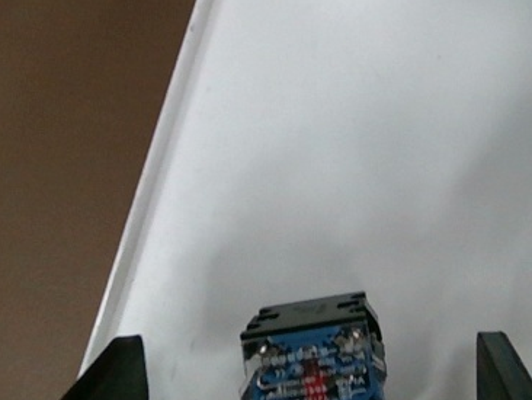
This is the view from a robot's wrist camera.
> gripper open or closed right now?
Open, fingers spread apart
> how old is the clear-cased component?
Can't tell its age from a photo.
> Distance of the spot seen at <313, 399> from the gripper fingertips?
1.9 cm
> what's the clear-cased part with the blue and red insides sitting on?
It's sitting on the white surface.
